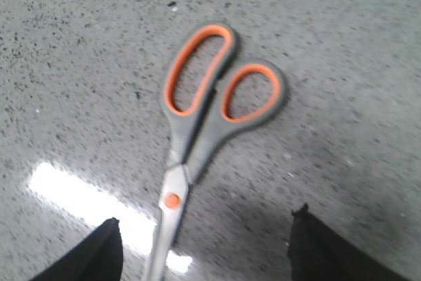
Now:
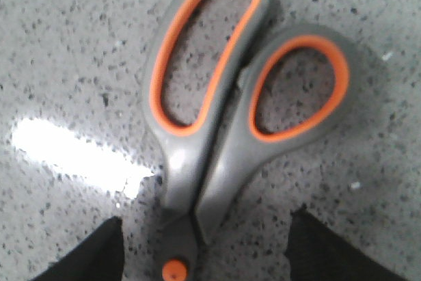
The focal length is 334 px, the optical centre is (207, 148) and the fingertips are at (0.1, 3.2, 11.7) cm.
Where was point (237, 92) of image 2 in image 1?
[215, 94]
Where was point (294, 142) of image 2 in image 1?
[248, 123]
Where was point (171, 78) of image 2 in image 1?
[177, 85]
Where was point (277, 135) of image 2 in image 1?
[238, 119]
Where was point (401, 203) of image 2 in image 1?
[316, 169]
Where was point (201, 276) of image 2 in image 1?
[187, 209]
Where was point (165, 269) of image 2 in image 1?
[164, 198]
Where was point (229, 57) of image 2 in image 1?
[211, 73]
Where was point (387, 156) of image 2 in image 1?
[307, 139]
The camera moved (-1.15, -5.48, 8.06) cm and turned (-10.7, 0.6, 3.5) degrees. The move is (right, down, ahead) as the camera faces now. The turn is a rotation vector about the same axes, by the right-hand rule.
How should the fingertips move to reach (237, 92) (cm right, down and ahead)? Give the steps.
Match in image 1: (215, 94)
Lens distortion: small
With the camera's turn undone = (215, 94) rotated by (10.7, -0.6, -3.5) degrees = (206, 27)
Shift in y = 27 - 92 = -65 px
Pixels from centre = 27 - 148 = -121 px
Depth = (focal length * move down - pixels from centre * move ahead) / shift = (334 * (-5.48) - (-121) * 8.06) / (-65) = (-1830.32 - (-975.26)) / (-65) = -855.06 / (-65) = 13.2 cm
Right of the camera = (x - centre x) * depth / focal length = (237 - 207) * 13.2 / 334 = 1.2 cm
Down from the camera = (y - centre y) * depth / focal length = (92 - 148) * 13.2 / 334 = -2.2 cm
Offset = (right, down, depth) - fingertips = (1.2, -2.2, 13.2) - (0.1, 3.2, 11.7) = (1.1, -5.4, 1.5) cm
Between the fingers? no
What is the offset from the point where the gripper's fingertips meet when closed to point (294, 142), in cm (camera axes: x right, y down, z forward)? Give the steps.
Match in image 1: (248, 123)
Lens distortion: small
With the camera's turn undone = (248, 123) rotated by (10.7, -0.6, -3.5) degrees = (242, 56)
Shift in y = 56 - 142 = -86 px
Pixels from centre = 56 - 148 = -92 px
Depth = (focal length * move down - pixels from centre * move ahead) / shift = (334 * (-5.48) - (-92) * 8.06) / (-86) = (-1830.32 - (-741.52)) / (-86) = -1088.8 / (-86) = 12.7 cm
Right of the camera = (x - centre x) * depth / focal length = (294 - 207) * 12.7 / 334 = 3.3 cm
Down from the camera = (y - centre y) * depth / focal length = (142 - 148) * 12.7 / 334 = -0.2 cm
Offset = (right, down, depth) - fingertips = (3.3, -0.2, 12.7) - (0.1, 3.2, 11.7) = (3.2, -3.4, 1.0) cm
Between the fingers? no
